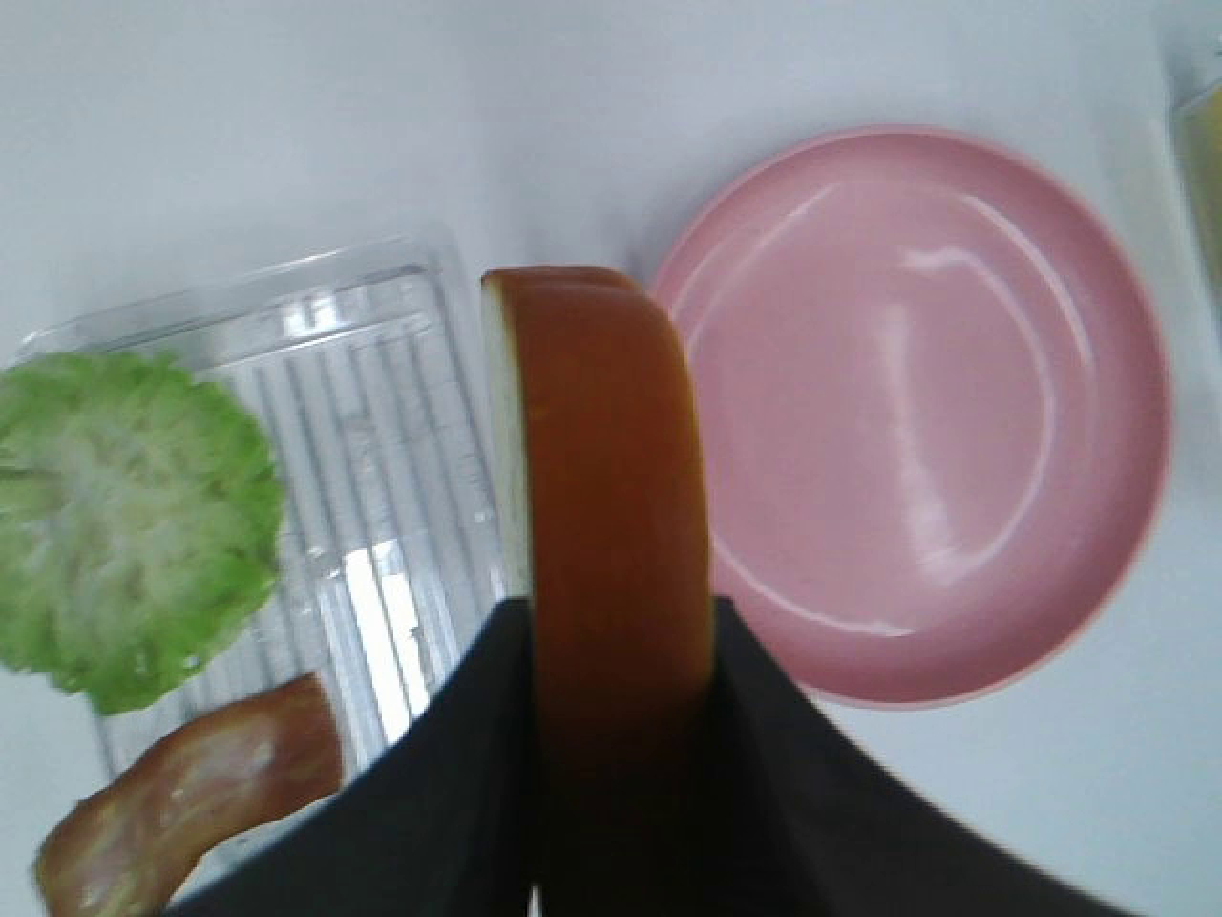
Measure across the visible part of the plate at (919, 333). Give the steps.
Actual size ≈ 20.9 cm
Opposite edges: (868, 129), (984, 689)
Size in pixels = sqrt((984 - 868)^2 + (689 - 129)^2) = 572 px
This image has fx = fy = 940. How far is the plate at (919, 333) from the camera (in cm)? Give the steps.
Distance = focal length * actual size / size in pixels = 940 * 20.9 / 572 = 34.3 cm
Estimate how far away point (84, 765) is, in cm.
33.3
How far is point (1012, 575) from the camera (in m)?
0.369
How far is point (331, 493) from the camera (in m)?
0.348
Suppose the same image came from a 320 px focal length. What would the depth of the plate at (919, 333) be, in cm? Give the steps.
Distance = focal length * actual size / size in pixels = 320 * 20.9 / 572 = 11.7 cm
